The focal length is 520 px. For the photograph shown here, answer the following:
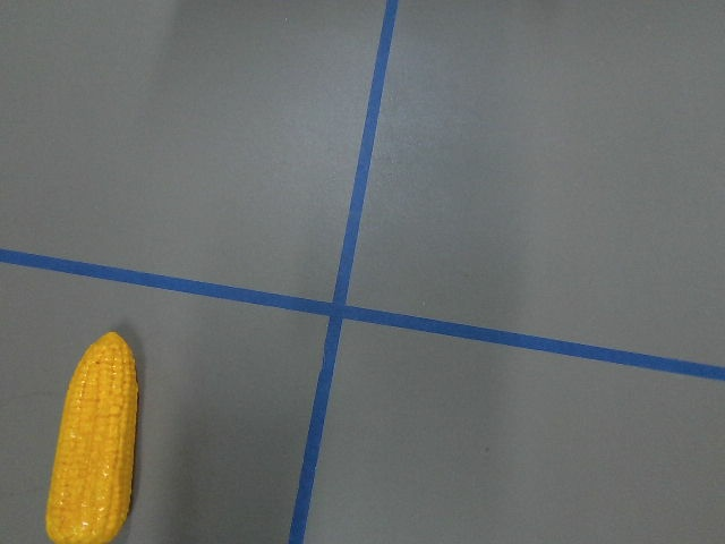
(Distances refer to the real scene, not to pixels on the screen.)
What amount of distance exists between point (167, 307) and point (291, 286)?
0.310 ft

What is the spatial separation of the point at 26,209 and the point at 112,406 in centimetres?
18.2

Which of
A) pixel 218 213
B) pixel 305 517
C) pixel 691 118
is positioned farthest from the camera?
pixel 691 118

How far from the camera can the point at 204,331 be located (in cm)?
38.9

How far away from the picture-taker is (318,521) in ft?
1.179

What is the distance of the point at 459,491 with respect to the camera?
367 mm

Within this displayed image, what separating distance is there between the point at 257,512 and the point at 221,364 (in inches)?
4.16

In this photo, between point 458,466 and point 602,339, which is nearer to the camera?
point 458,466

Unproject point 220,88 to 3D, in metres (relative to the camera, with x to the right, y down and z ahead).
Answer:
(-0.120, -0.152, 0.440)

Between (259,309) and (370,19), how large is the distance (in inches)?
10.75

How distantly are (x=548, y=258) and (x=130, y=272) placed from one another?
323 millimetres

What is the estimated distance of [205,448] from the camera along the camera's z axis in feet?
1.211

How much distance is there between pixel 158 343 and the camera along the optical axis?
386 millimetres

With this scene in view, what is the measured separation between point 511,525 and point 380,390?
129 millimetres

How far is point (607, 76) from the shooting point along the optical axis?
1.484ft

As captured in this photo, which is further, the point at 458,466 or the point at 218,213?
the point at 218,213

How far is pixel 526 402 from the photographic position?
383 millimetres

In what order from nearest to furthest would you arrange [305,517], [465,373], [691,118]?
[305,517] → [465,373] → [691,118]

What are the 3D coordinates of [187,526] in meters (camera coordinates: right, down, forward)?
(-0.120, 0.175, 0.356)

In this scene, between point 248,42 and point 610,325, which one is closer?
point 610,325

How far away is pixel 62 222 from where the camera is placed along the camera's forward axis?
16.01 inches

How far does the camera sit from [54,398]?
14.74 inches

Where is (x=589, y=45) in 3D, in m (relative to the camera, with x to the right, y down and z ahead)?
(0.200, -0.198, 0.460)
